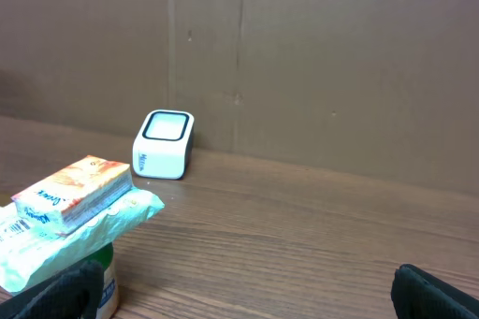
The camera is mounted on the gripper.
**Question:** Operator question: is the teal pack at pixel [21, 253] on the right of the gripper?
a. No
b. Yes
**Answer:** a. No

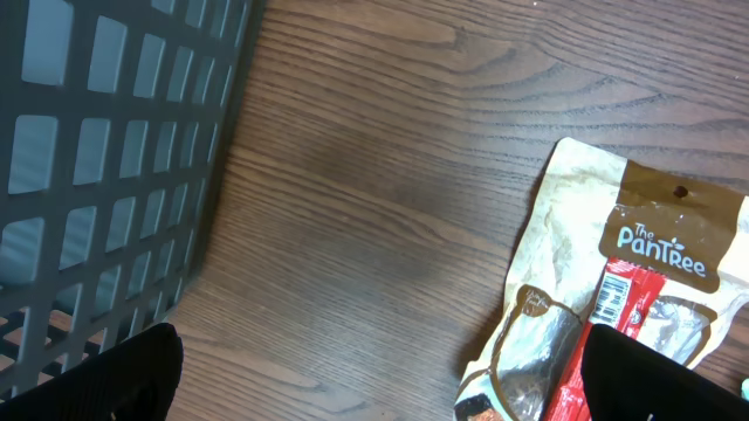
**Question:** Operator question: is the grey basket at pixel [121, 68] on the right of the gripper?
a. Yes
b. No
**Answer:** b. No

